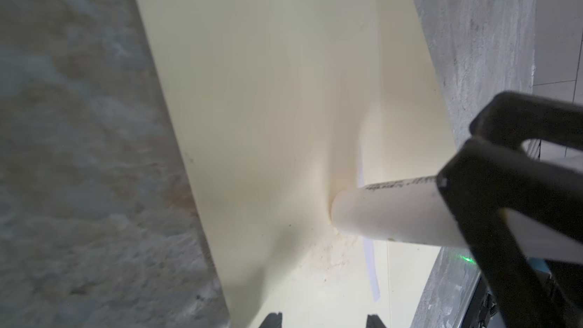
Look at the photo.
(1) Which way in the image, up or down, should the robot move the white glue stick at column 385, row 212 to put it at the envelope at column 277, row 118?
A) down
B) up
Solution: B)
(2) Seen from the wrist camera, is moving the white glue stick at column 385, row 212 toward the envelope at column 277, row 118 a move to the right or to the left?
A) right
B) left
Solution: B)
